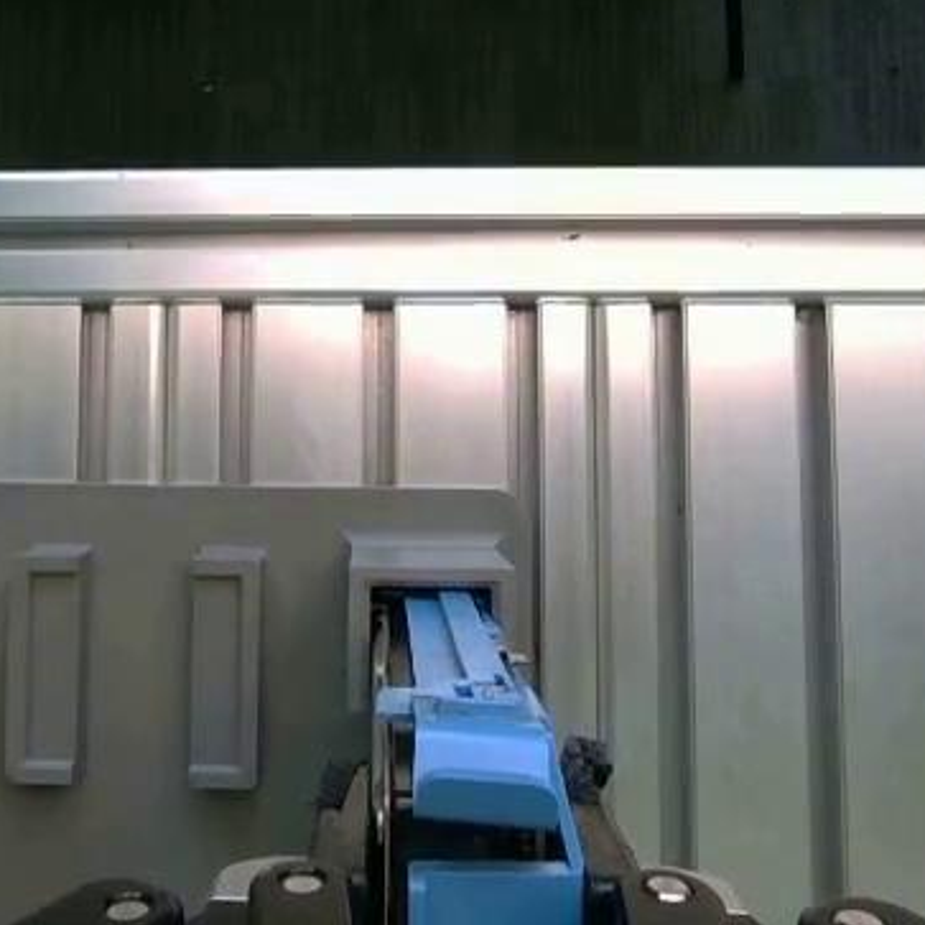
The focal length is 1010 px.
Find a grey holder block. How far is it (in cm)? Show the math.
Pixel: (49, 595)
Opposite edges: (43, 786), (50, 544)
Span in the image = √((50 − 43)² + (786 − 544)²) = 242 px
Real span ≈ 6.1 cm
Depth = focal length × real span ÷ span in the image = 1010 × 6.1 ÷ 242 = 25.5 cm
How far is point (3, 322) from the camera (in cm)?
28.0
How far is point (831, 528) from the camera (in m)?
0.27
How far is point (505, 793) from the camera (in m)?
0.11
